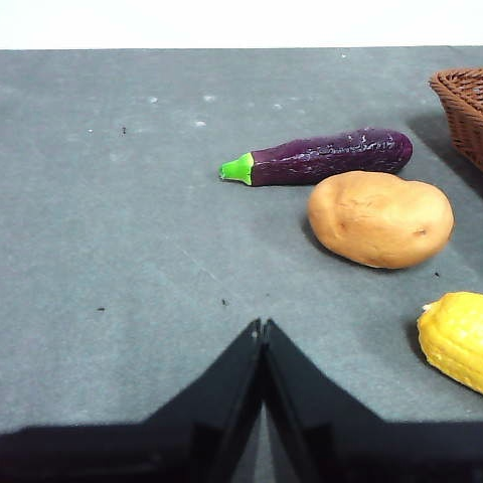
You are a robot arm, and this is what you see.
After rotating the image 360 degrees, does the tan potato appear to the left of the purple eggplant? no
Numbering them 1 and 2 from the left in this photo, which gets number 1, the tan potato or the purple eggplant? the purple eggplant
